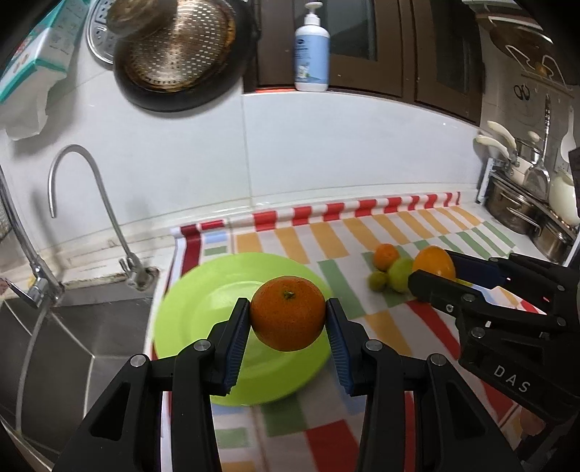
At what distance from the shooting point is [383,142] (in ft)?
1.279

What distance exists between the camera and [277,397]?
0.168 m

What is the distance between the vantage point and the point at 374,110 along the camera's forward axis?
34.5 centimetres

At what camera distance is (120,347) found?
0.231 meters

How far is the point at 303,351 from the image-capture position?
8.38 inches

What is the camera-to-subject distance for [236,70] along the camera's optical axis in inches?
9.67

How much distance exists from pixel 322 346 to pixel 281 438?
0.106m

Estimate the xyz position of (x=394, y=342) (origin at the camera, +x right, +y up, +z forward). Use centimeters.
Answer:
(12.7, -11.3, 22.5)

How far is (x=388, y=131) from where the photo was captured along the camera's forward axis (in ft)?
1.232

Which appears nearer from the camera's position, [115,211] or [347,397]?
[347,397]

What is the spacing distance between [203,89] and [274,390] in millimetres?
381

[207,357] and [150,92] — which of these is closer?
[207,357]

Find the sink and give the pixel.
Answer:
(54, 345)

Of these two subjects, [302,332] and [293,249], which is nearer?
[302,332]

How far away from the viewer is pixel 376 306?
27.1cm

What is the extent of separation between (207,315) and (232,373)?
20.9 cm

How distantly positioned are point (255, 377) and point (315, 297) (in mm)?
139

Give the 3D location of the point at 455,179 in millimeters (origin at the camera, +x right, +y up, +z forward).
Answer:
(491, 195, 493)

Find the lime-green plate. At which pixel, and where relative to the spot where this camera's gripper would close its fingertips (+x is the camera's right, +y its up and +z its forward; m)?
(203, 291), offset (-0.114, -0.025, 0.155)
